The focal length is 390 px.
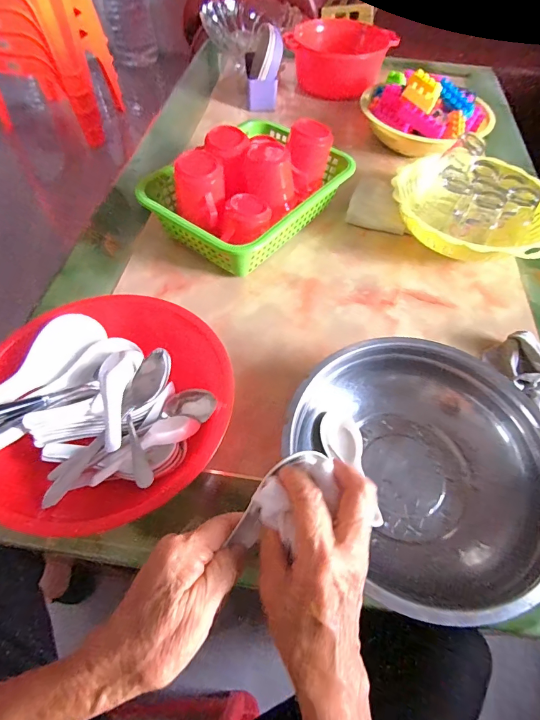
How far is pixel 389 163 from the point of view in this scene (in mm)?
742

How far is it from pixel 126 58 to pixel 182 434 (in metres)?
2.517

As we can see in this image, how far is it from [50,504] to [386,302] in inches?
18.22

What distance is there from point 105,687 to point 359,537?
164mm

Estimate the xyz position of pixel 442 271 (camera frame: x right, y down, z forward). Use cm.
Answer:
(26.5, -13.6, 59.7)

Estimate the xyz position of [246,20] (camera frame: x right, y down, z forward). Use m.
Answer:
(-0.060, -0.862, 0.987)

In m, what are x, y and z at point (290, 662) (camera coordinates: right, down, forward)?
(0.012, 0.173, 0.222)

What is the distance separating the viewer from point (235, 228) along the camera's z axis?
1.752ft

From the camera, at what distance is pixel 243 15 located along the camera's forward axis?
98.6cm

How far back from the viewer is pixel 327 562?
0.221 m

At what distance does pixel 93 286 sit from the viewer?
21.43 inches

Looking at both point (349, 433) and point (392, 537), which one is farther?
point (349, 433)

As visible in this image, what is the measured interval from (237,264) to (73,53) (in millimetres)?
1447

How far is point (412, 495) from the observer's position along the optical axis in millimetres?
404

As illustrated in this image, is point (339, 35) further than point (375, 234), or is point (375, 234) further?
point (339, 35)

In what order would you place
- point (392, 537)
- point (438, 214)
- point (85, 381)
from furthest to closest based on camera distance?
1. point (438, 214)
2. point (85, 381)
3. point (392, 537)

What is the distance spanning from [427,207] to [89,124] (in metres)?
1.463

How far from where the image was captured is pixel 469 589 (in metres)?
0.323

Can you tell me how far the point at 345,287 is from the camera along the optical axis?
0.563 m

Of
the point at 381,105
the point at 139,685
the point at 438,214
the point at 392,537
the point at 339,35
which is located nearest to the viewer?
the point at 139,685

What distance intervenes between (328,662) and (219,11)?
1249 mm

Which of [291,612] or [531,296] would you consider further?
[531,296]

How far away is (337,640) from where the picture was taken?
22.2 cm
